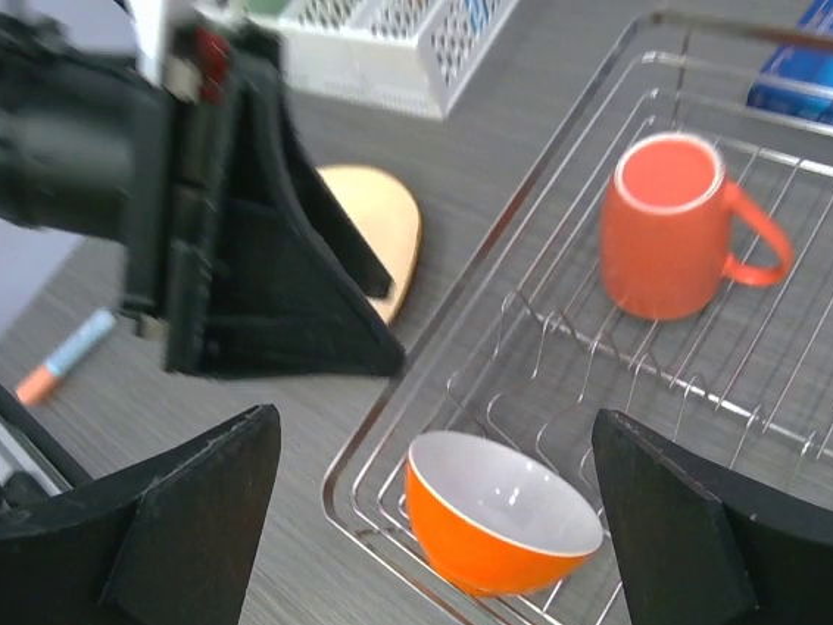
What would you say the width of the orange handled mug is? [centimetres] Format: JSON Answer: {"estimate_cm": 8.6}
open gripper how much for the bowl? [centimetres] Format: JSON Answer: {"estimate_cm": 9.7}
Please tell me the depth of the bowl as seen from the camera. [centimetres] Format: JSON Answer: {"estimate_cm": 26.5}
